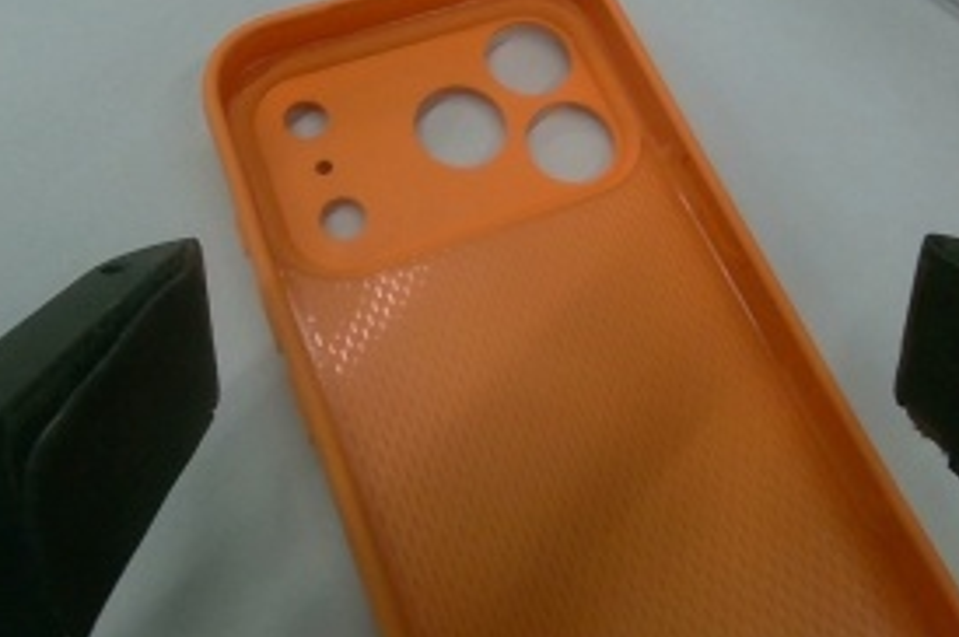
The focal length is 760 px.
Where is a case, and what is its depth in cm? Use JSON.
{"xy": [526, 327], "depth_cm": 12.3}
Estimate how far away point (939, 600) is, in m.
0.107
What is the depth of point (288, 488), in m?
0.112
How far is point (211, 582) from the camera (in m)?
0.105
